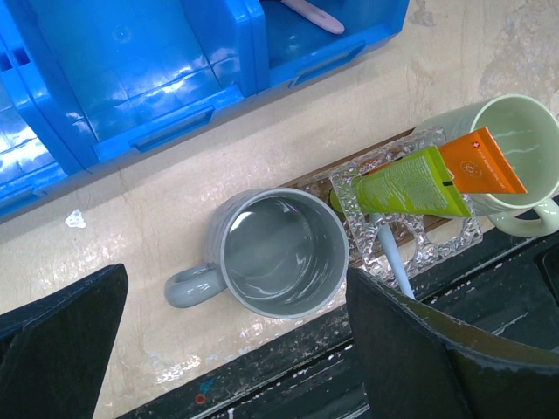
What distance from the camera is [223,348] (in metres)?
0.35

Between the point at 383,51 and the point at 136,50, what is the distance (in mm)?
255

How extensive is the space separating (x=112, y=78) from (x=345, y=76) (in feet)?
0.76

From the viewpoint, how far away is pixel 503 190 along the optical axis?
0.778ft

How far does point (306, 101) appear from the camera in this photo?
38.7cm

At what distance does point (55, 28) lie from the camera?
1.072ft

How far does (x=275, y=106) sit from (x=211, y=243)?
0.543 ft

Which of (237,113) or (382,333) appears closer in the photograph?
(382,333)

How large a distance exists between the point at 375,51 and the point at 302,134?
12.5 cm

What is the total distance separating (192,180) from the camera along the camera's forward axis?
0.35 metres

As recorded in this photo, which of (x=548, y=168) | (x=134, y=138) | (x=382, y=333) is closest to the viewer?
(x=382, y=333)

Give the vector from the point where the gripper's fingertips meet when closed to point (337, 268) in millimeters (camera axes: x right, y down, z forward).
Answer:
(58, 17, 123)

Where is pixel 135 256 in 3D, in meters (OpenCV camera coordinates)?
(-0.133, 0.043, 0.338)

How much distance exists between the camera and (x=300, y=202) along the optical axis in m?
0.28

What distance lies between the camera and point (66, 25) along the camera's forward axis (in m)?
0.33

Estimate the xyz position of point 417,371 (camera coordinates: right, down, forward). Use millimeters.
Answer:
(30, 36, 85)

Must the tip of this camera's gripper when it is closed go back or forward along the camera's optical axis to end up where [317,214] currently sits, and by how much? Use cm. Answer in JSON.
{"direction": "forward", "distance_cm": 13.4}

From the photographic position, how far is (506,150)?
35.2 cm

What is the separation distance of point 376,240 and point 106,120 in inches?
10.10

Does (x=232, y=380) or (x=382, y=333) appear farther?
(x=232, y=380)

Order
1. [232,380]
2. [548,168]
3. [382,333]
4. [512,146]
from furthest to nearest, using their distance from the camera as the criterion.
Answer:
1. [232,380]
2. [512,146]
3. [548,168]
4. [382,333]

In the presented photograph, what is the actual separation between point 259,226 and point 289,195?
72 millimetres

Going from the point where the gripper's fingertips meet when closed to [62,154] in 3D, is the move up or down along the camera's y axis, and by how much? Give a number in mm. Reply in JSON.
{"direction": "up", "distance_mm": 65}

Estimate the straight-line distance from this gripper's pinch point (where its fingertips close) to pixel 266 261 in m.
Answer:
0.19

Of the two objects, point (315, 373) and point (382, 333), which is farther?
point (315, 373)

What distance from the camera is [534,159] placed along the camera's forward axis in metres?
0.33

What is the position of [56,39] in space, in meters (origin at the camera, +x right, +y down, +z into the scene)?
(-0.203, -0.154, 0.326)
